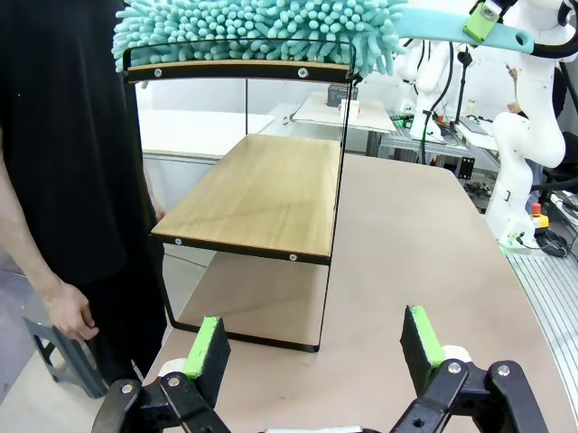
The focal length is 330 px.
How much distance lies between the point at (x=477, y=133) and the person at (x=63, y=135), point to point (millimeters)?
Looks like 2248 mm.
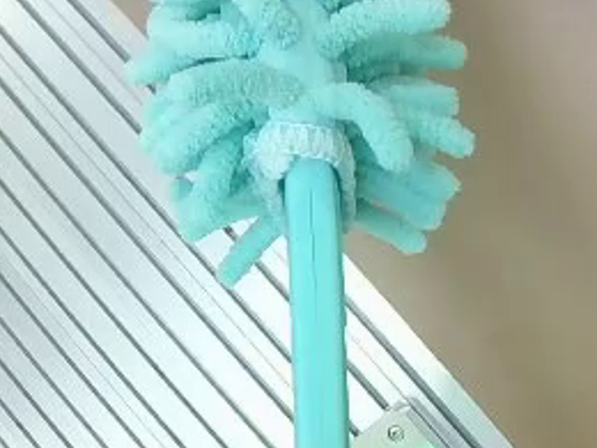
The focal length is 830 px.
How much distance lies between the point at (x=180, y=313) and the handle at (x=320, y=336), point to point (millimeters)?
Looks like 454 mm.
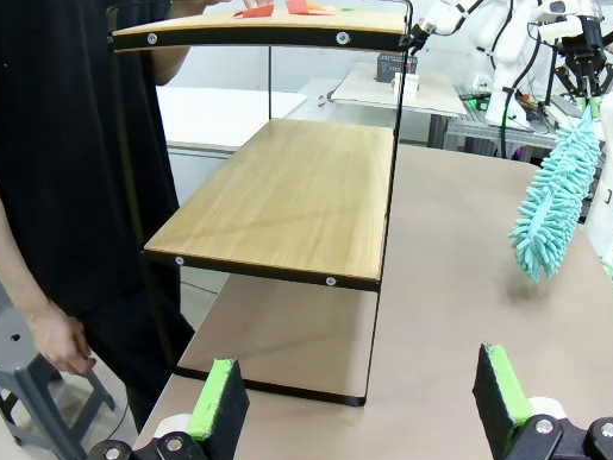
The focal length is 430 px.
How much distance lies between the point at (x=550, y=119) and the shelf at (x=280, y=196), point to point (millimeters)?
Looks like 2007 mm.
